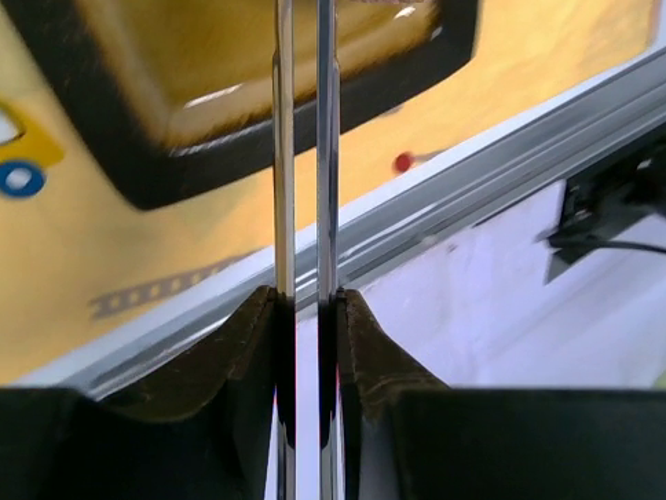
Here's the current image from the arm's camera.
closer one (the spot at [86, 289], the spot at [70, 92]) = The spot at [70, 92]
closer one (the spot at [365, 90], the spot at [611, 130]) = The spot at [365, 90]
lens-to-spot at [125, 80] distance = 206 mm
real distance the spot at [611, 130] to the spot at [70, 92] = 398 mm
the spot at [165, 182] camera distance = 230 mm
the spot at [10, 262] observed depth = 236 mm
